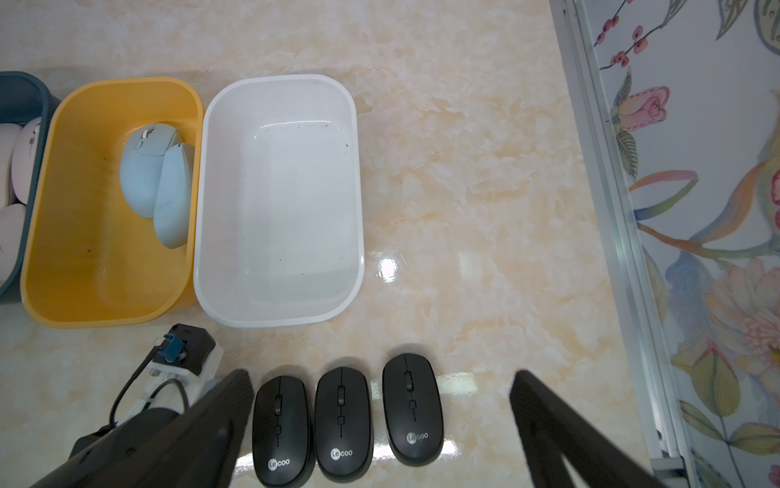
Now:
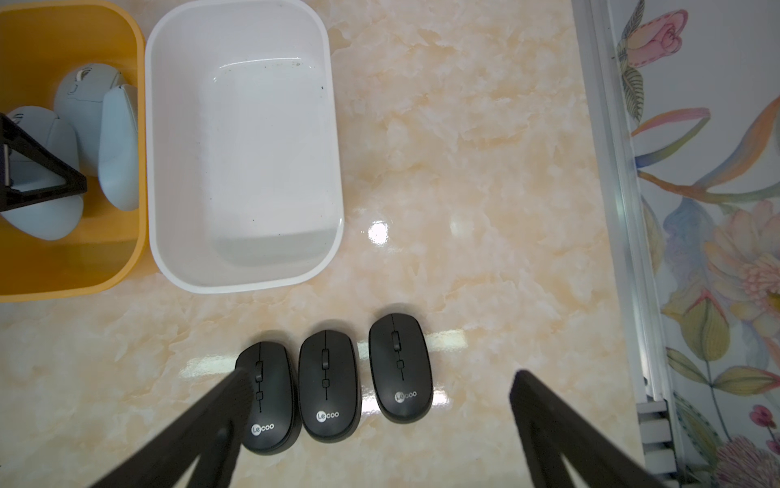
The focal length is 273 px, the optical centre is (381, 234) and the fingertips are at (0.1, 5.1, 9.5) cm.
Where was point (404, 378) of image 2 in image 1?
[416, 418]
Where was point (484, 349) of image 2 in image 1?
[494, 393]
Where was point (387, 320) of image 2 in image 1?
[400, 359]
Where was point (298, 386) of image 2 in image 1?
[314, 422]
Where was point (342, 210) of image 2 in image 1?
[363, 254]
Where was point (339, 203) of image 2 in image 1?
[360, 248]
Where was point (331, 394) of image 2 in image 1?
[345, 432]
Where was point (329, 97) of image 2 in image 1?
[354, 154]
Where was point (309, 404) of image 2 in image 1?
[324, 441]
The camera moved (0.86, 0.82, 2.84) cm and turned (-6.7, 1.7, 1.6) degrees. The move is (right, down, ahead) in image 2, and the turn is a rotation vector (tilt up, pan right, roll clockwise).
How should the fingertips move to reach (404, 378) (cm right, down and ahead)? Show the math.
Same point in image 1: (416, 418)
Lens distortion: small
With the camera's turn undone = (416, 418) rotated by (6.7, -1.7, -1.6) degrees = (410, 373)
Disparity in x = 410 − 404 = 6 px, too small to triangulate
Depth ≈ 25.6 cm
Right of the camera ≈ 2.2 cm
Down from the camera ≈ 12.6 cm
From the fingertips = (right, down, depth) − fingertips = (2.2, 12.6, 25.6) − (0.1, 5.1, 9.5) = (2.1, 7.5, 16.1) cm
Between the fingers? no
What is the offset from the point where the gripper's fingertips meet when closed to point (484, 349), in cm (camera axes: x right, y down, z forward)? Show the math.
Same point in image 1: (494, 393)
Lens distortion: small
With the camera's turn undone = (494, 393) rotated by (6.7, -1.7, -1.6) degrees = (482, 348)
Disparity in x = 482 − 484 = -2 px, too small to triangulate
Depth ≈ 29.0 cm
Right of the camera ≈ 11.1 cm
Down from the camera ≈ 11.4 cm
From the fingertips = (right, down, depth) − fingertips = (11.1, 11.4, 29.0) − (0.1, 5.1, 9.5) = (11.0, 6.3, 19.5) cm
Between the fingers? no
